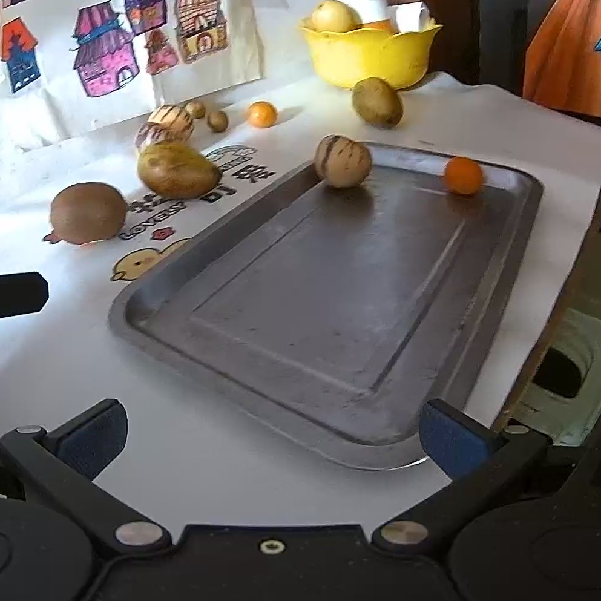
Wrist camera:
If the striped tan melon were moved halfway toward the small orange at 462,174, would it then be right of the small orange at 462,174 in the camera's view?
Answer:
no
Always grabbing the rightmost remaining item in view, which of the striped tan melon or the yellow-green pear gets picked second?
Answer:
the yellow-green pear
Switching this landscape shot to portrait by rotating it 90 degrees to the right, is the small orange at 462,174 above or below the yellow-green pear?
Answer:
below
